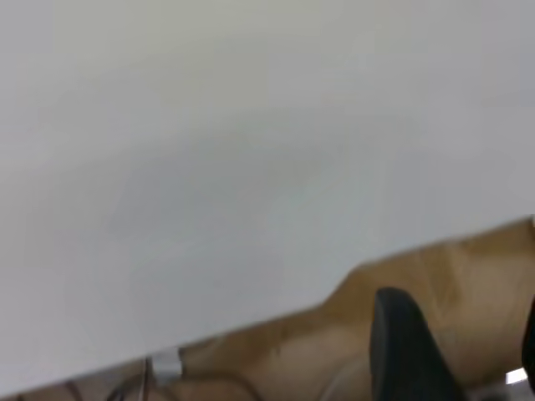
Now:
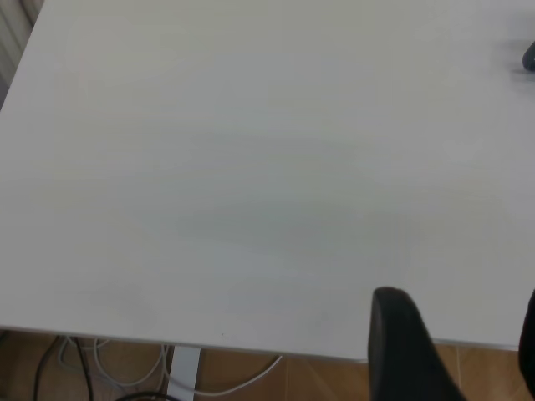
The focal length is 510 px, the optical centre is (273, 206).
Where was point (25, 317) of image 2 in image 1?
out of view
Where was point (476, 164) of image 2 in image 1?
[364, 60]
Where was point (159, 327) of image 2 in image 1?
[102, 345]
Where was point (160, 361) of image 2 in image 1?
hidden
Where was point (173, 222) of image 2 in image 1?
[75, 230]
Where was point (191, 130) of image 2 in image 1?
[56, 122]
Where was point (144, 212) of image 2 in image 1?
[39, 231]
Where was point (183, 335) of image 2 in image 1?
[129, 343]
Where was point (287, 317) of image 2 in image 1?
[228, 285]
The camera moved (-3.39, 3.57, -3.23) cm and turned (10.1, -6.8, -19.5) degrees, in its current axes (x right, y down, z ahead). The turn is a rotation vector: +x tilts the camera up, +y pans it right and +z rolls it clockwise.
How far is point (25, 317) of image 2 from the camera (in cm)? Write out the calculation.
In image 1: out of view, so can't triangulate
Depth ≈ 45.4 cm
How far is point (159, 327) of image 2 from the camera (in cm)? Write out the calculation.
In image 1: (102, 345)
Lens distortion: small
Corrected for the turn = (102, 345) rotated by (-10.1, 6.8, 19.5) degrees = (107, 380)
Shift in y = 380 − 327 = 53 px
Pixels from centre = 380 − 206 = 174 px
Depth = (focal length × move down − pixels from centre × move ahead) / shift = (510 × 3.57 − 174 × (-3.23)) / 53 = (1820.7 − (-562.02)) / 53 = 2382.72 / 53 = 45.0 cm
